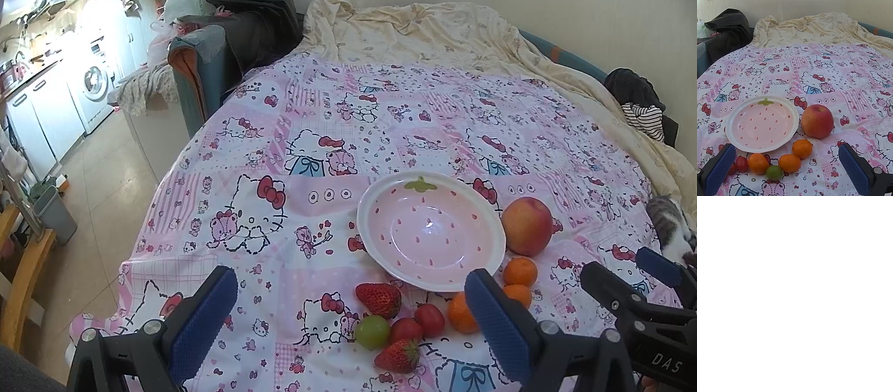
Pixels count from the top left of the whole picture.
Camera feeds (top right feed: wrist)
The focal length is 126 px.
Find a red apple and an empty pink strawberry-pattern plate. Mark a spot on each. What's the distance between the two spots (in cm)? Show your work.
Red apple: at (817, 121), depth ≈ 27.0 cm
Empty pink strawberry-pattern plate: at (762, 125), depth ≈ 34.5 cm
Offset in the image plane ≈ 13.7 cm
Depth offset = 34.5 - 27.0 = 7.5 cm
Distance = √(offset in the image plane² + depth offset²) = √(13.7² + 7.5²) = 15.6 cm
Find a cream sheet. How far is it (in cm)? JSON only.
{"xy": [812, 28], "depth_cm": 115.0}
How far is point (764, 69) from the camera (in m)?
0.554
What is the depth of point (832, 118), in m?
0.285
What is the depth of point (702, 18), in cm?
106.7
